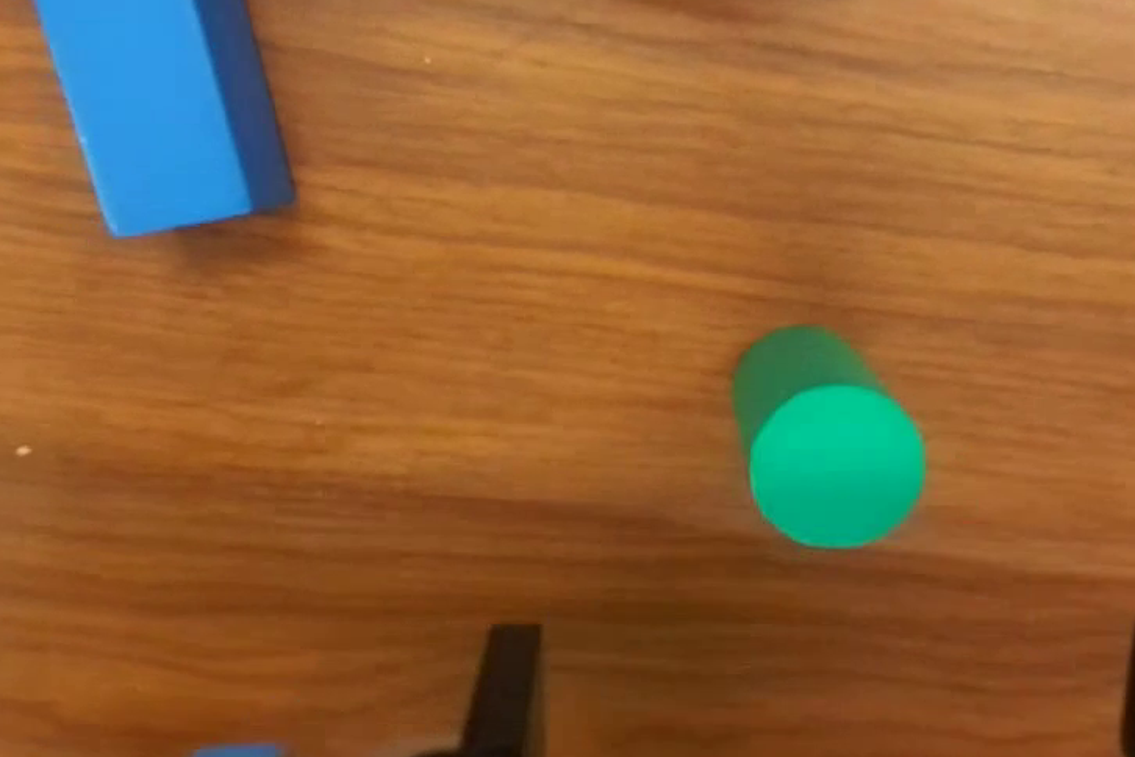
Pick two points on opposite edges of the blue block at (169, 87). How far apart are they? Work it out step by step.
True span ≈ 3.7 cm
Endpoints: (71, 113), (261, 63)
Span in the image = √((261 − 71)² + (113 − 63)²) = 196 px
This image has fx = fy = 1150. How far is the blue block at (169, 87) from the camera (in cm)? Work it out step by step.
Depth = focal length × true span ÷ span in the image = 1150 × 3.7 ÷ 196 = 21.7 cm
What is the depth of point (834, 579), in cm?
26.3
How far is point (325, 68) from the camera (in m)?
0.230
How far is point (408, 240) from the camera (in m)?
0.242
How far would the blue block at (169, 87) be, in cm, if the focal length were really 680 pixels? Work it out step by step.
Depth = focal length × true span ÷ span in the image = 680 × 3.7 ÷ 196 = 12.8 cm
